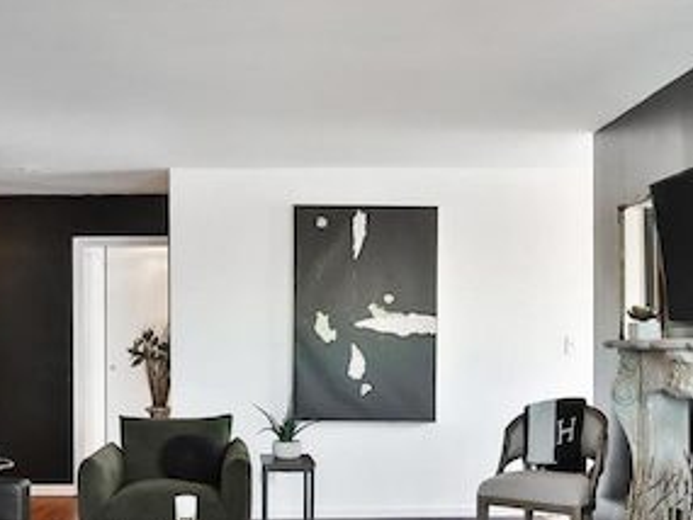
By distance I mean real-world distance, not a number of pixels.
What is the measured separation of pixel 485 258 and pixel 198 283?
2097 millimetres

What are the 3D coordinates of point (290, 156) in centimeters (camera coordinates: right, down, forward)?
(-39, -69, 628)

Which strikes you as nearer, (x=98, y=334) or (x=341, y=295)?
(x=341, y=295)

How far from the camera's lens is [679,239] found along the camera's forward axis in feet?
13.8

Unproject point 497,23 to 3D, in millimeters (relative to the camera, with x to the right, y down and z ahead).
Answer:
(591, -922, 3696)

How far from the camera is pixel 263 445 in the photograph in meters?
6.52

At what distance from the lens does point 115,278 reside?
8.52 meters

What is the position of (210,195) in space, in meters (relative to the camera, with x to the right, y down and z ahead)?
(-0.99, -0.46, 6.64)

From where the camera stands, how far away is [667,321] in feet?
15.0

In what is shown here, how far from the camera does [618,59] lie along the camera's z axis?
421cm

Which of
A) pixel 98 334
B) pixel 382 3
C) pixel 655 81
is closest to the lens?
pixel 382 3

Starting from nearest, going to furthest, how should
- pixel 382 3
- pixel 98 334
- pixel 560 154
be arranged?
pixel 382 3 < pixel 560 154 < pixel 98 334

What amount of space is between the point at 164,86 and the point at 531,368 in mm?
3486

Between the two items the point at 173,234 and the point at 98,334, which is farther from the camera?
the point at 98,334

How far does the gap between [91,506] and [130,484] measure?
14.0 inches

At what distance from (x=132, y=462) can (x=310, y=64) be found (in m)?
2.47

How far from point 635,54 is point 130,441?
337cm

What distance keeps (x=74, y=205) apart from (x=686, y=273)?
510cm

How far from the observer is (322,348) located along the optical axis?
648cm

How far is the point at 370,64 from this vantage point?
4226 mm

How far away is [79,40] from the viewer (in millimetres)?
3832

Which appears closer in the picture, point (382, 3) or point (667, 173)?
point (382, 3)

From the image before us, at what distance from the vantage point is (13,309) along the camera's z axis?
738 centimetres
